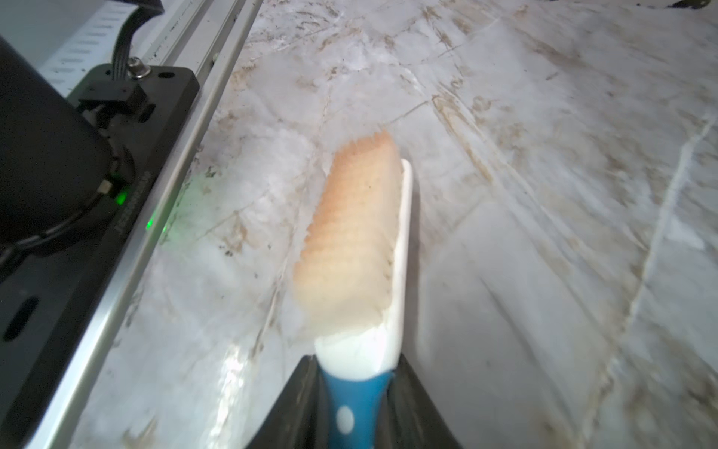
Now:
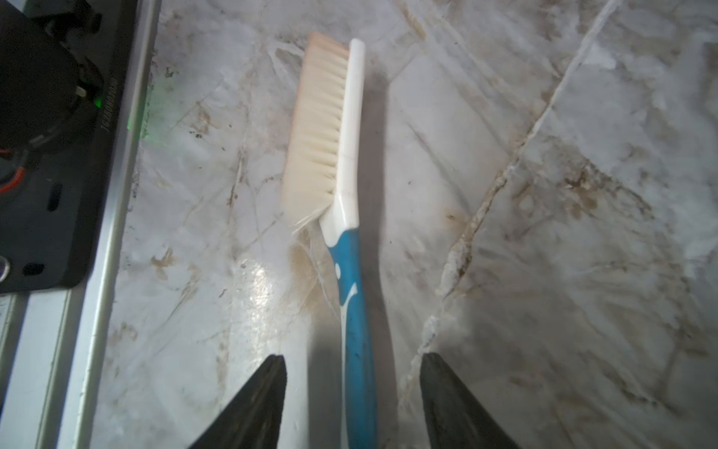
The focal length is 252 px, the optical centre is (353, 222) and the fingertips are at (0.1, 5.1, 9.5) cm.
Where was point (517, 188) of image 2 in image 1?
[629, 395]
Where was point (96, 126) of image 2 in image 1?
[109, 226]
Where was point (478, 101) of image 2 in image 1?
[560, 264]
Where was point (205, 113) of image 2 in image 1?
[241, 226]
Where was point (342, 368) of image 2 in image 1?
out of view
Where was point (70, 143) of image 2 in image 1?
[73, 242]
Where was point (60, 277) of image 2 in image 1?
out of view
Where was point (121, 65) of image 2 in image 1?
[160, 159]
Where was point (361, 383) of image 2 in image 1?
out of view
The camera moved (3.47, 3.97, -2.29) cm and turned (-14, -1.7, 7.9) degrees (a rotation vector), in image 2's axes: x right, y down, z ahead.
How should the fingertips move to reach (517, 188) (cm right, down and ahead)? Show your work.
In image 1: (629, 395)
Lens distortion: small
Corrected for the turn = (629, 395) rotated by (14, 1.7, -7.9) degrees = (630, 285)
Disparity in x = 630 − 517 = 113 px
Pixels from centre = 630 − 353 = 277 px
Depth = (focal length × move right − pixels from centre × move ahead) / disparity = (252 × 3.47 − 277 × (-2.29)) / 113 = (874.44 − (-634.33)) / 113 = 1508.77 / 113 = 13.4 cm
Right of the camera = (x − centre x) × depth / focal length = (517 − 353) × 13.4 / 252 = 8.7 cm
Down from the camera = (y − centre y) × depth / focal length = (188 − 222) × 13.4 / 252 = -1.8 cm
Offset = (right, down, depth) − fingertips = (8.7, -1.8, 13.4) − (0.1, 5.1, 9.5) = (8.6, -6.9, 3.9) cm
Between the fingers? no
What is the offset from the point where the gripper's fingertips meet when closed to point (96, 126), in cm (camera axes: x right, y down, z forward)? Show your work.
In image 1: (109, 226)
Lens distortion: small, but non-square pixels can throw off triangulation
Estimated depth ≈ 14.2 cm
Right of the camera ≈ -14.6 cm
Down from the camera ≈ -5.1 cm
Offset = (right, down, depth) − fingertips = (-14.6, -5.1, 14.2) − (0.1, 5.1, 9.5) = (-14.7, -10.2, 4.7) cm
Between the fingers? no
